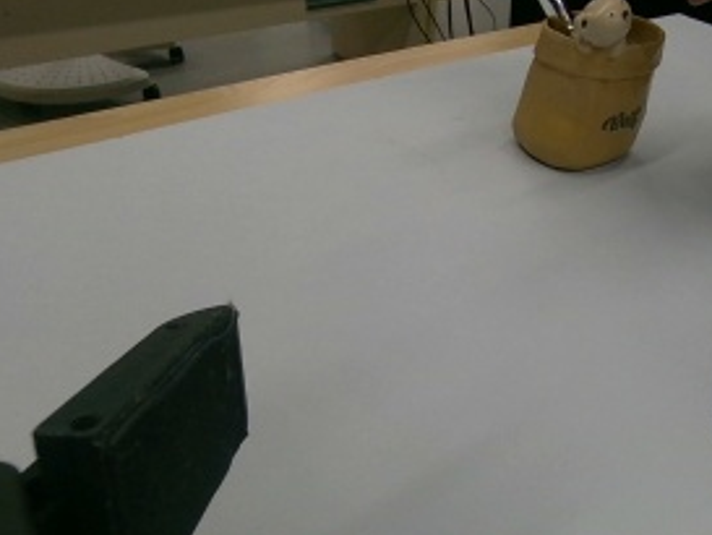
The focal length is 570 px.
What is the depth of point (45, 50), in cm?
120.8
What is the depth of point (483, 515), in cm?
19.4
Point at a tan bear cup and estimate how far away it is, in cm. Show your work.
Pixel: (585, 87)
Edge pixels: (528, 73), (644, 105)
Size in pixels = sqrt((644 - 528)^2 + (105 - 73)^2) = 120 px
True size ≈ 7.4 cm
Depth = focal length * true size / size in pixels = 570 * 7.4 / 120 = 35.1 cm
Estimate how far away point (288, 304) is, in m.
0.267
